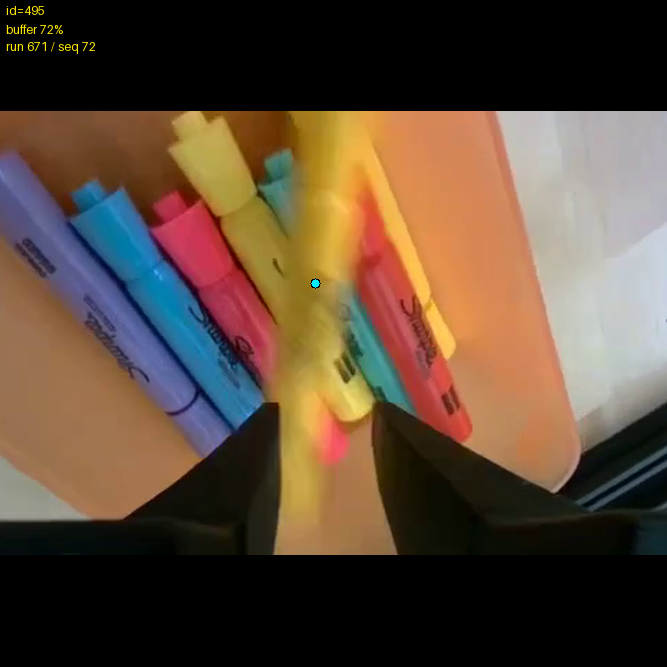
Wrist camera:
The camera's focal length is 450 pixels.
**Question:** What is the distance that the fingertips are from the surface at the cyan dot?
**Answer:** 45 mm

